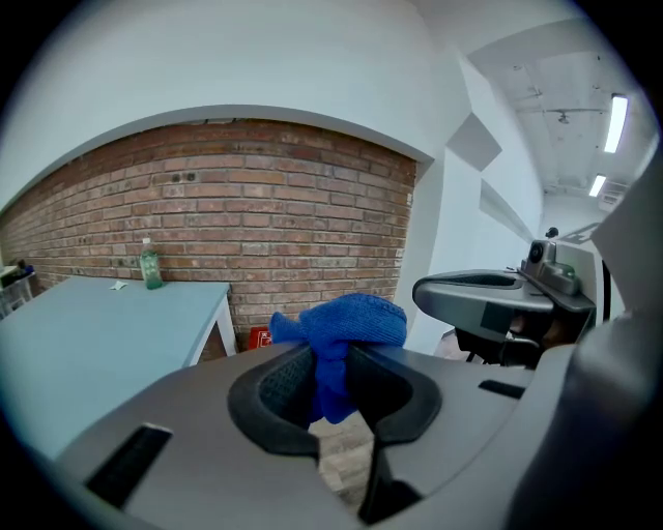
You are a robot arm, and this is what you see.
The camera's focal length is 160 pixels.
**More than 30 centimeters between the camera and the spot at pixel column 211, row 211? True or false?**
true

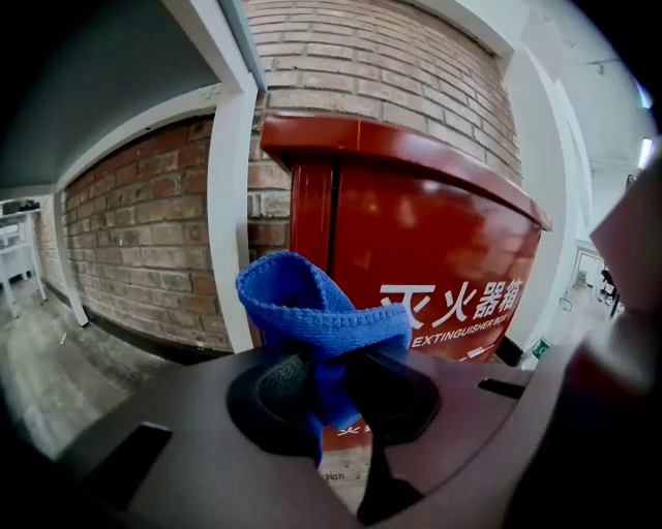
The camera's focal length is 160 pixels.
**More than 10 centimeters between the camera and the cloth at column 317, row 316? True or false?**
false

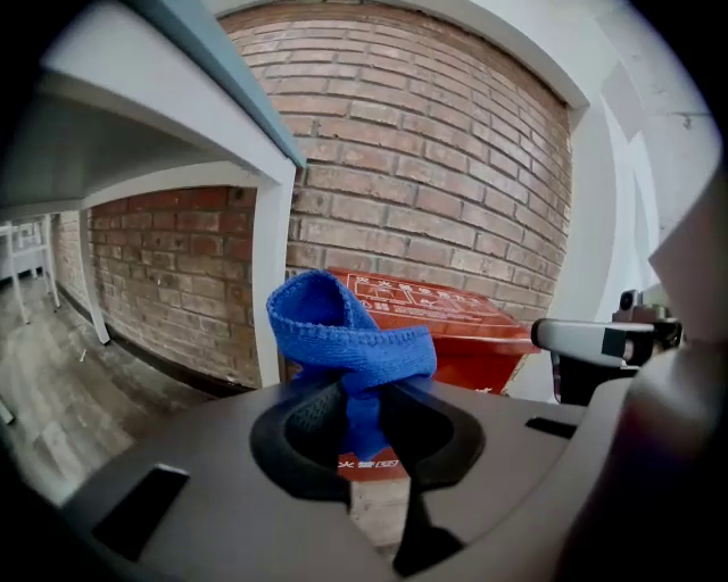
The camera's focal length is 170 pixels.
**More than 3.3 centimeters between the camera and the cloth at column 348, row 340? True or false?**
true

